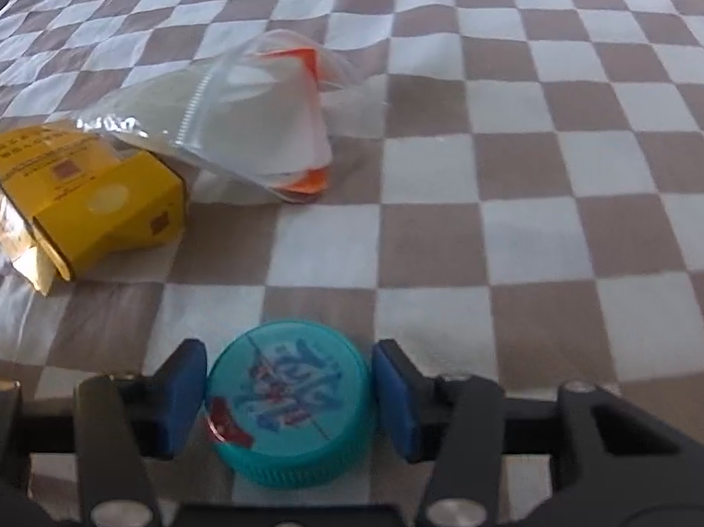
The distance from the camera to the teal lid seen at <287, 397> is 0.132m.
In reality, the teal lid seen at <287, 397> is 0.040m wide.
